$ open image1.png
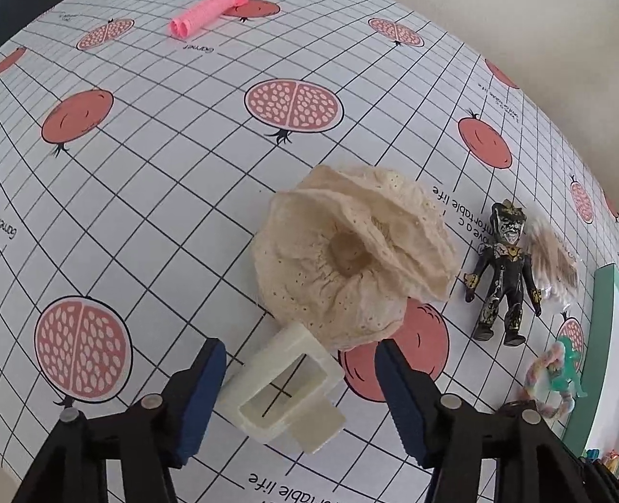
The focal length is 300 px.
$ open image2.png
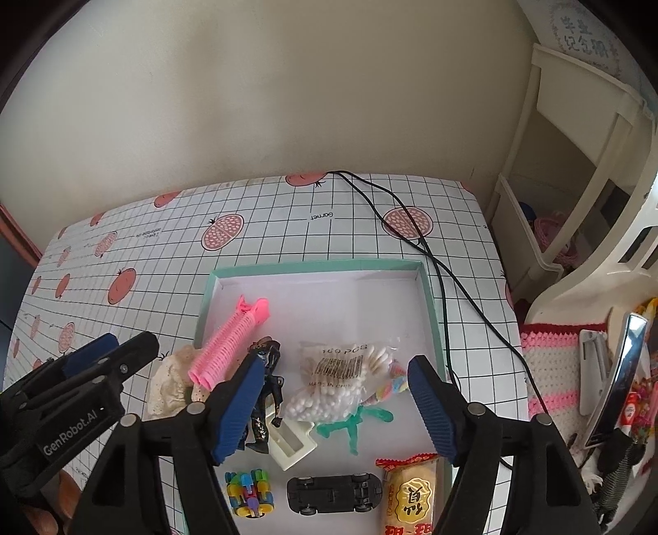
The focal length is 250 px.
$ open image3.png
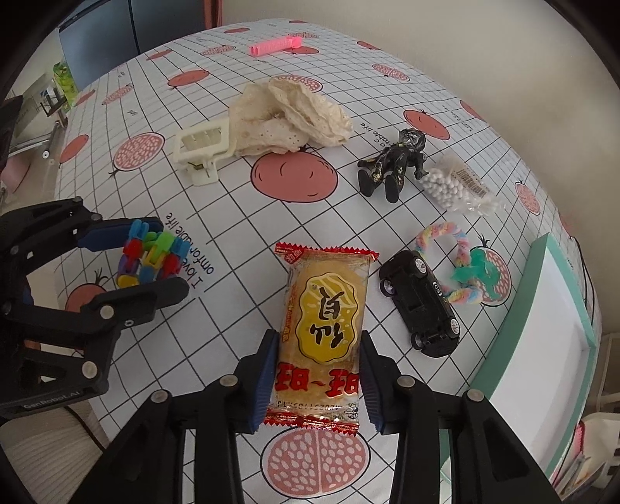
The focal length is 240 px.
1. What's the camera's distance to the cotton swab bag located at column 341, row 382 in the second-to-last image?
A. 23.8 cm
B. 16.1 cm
B
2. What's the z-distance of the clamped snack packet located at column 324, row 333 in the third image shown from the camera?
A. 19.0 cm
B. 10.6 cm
B
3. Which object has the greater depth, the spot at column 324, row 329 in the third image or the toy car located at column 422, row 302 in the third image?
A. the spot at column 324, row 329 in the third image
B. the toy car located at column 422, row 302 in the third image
B
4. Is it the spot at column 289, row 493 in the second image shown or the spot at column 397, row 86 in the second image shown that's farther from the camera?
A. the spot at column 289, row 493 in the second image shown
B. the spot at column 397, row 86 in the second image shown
B
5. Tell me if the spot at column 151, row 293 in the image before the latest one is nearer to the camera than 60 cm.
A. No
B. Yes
B
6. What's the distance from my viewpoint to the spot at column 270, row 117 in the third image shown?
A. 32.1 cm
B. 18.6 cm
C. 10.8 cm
B
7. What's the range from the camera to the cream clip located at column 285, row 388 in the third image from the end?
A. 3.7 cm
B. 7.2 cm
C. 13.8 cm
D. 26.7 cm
C
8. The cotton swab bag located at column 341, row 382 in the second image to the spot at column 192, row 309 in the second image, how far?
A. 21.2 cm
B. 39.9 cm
A
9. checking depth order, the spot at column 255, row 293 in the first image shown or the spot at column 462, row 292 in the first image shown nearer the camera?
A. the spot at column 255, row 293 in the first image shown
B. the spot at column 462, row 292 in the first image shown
A
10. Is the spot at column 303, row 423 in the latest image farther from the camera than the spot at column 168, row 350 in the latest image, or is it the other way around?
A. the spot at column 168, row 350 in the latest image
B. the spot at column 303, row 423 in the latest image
A
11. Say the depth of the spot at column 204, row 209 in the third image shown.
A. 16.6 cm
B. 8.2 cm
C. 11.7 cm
A
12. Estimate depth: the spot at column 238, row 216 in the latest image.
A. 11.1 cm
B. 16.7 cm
B
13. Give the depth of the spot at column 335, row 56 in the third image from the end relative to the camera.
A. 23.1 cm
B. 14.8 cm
A
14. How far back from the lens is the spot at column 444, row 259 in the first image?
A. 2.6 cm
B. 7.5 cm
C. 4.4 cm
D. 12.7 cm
D
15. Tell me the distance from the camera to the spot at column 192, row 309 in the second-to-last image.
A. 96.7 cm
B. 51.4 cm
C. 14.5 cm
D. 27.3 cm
D
